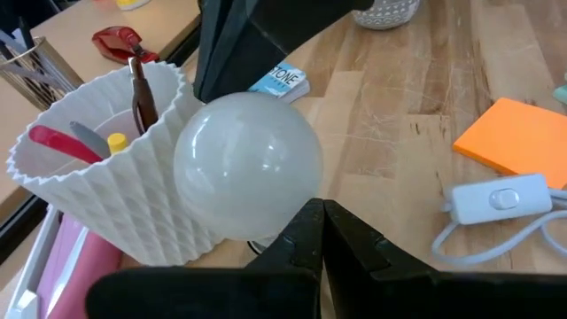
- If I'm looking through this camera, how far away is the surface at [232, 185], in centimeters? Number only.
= 10.4
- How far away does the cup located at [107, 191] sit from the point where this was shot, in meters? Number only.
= 0.155
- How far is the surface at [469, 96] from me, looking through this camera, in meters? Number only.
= 0.280
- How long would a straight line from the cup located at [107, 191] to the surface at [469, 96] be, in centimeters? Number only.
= 31.5
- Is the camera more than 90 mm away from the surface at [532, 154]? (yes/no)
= yes
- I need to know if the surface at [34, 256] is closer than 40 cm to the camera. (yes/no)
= yes
